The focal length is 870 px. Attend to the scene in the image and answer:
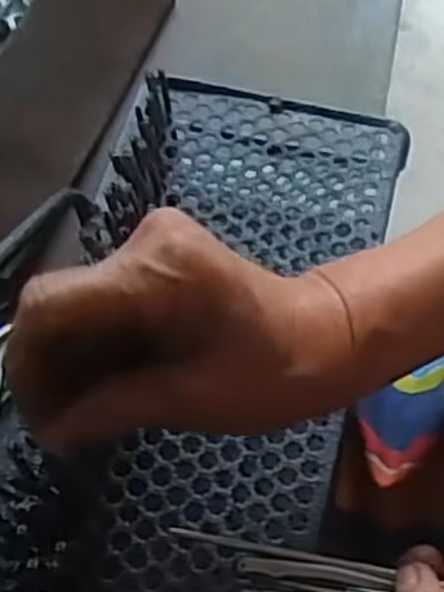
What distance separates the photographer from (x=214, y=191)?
44.9 centimetres

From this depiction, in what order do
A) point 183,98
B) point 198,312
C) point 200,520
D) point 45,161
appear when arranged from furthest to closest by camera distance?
1. point 45,161
2. point 183,98
3. point 200,520
4. point 198,312

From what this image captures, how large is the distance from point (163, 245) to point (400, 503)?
247 mm

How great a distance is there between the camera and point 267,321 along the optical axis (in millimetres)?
281

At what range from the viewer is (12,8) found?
613mm

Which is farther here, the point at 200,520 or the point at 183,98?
the point at 183,98

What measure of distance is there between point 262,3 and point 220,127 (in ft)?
0.63

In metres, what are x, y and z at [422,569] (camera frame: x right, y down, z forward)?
(0.070, 0.096, 0.301)

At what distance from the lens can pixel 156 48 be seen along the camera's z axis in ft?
1.96

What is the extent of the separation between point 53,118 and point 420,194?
0.68m

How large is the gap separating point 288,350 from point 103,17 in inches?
15.21

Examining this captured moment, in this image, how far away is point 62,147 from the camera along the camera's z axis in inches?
21.72

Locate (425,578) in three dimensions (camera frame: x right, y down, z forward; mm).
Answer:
(70, 97, 296)

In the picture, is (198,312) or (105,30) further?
(105,30)

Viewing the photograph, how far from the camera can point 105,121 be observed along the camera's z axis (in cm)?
56.4

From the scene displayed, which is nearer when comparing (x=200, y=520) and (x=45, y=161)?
(x=200, y=520)

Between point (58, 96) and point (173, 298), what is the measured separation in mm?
338

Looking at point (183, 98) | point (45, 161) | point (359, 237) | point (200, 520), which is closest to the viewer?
point (200, 520)

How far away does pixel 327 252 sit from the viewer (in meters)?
0.43

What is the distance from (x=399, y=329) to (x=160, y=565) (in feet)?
0.47

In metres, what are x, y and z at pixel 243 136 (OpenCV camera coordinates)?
(0.012, -0.085, 0.468)

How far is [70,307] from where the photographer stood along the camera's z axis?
265mm

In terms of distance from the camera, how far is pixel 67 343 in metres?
0.27
